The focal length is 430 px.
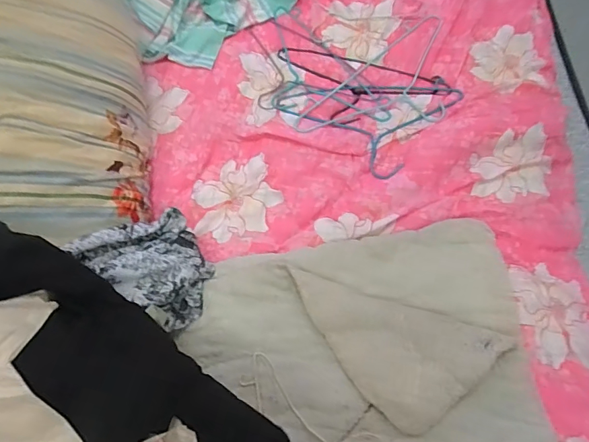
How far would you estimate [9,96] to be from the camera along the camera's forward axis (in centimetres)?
68.9

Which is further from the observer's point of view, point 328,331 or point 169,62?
point 169,62

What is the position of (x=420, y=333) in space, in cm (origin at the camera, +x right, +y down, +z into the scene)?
(22.1, 19.9, 77.8)

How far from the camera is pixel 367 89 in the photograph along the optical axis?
1.015 m

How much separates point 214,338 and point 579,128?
3.147 feet

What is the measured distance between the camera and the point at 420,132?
95.5 cm

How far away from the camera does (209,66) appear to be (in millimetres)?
1029

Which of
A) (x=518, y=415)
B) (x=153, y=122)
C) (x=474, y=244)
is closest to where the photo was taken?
(x=518, y=415)

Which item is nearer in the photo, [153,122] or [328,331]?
[328,331]

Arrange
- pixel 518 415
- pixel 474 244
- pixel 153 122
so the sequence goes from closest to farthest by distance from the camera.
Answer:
1. pixel 518 415
2. pixel 474 244
3. pixel 153 122

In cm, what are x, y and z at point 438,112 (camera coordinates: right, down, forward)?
(32.0, -24.1, 98.6)

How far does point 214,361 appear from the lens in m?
0.783

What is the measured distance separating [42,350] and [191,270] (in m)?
0.285

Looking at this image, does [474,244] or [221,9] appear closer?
[474,244]

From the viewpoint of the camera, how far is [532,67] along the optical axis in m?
1.026

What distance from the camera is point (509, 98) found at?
97.8cm

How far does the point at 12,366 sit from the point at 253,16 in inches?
35.43

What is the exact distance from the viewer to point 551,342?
0.845m

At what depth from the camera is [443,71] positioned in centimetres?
102.9

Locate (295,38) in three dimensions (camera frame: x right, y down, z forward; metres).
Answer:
(0.000, -0.444, 1.060)

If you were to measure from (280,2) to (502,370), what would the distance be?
0.947 m

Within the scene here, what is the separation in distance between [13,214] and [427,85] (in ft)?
2.902

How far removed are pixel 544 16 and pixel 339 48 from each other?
1.783 feet
